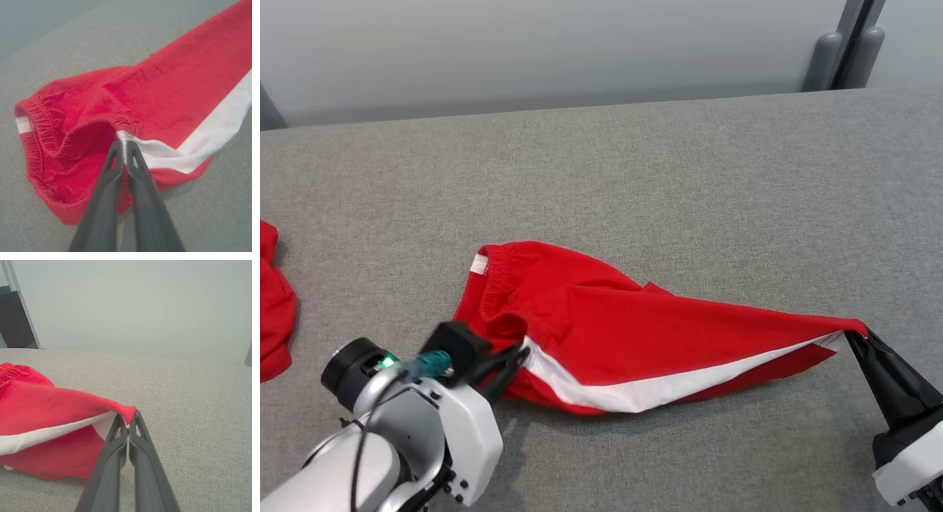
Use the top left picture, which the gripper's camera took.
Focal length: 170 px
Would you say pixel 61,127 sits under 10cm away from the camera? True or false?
False.

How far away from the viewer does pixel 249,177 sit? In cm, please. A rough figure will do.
Roughly 17cm.

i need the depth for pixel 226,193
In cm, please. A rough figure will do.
Roughly 16cm.

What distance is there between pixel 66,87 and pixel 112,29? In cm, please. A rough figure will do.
Roughly 17cm.

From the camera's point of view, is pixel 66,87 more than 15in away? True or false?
False.

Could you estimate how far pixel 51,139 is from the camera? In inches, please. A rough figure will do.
Roughly 7in.

